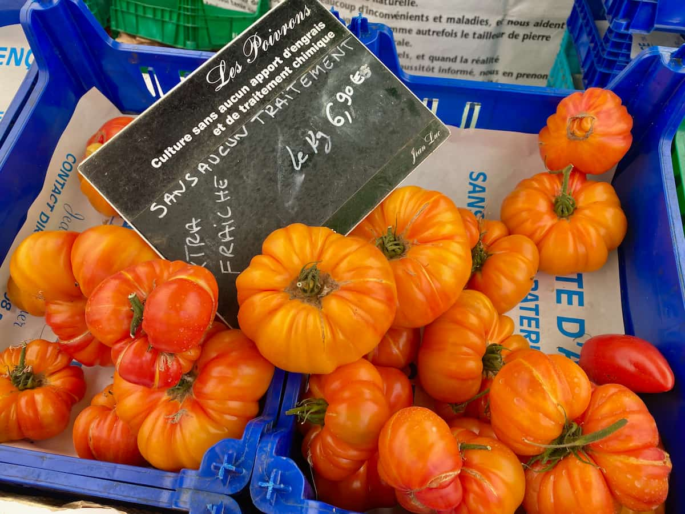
Guess the length of the red tomato near column 197, row 402. No need to be exact.
around 10 cm
How long is the dried tomato calyx near column 571, row 444, measured along its longest visible side? No need to be exact.
around 7 cm
Looking at the picture, what's the actual width of the large orange ribbed tomato near column 315, row 298? No need to be exact.
around 10 cm
I want to know how far the dried tomato calyx near column 571, row 444 is from the camera. No need to be exact.
around 38 cm
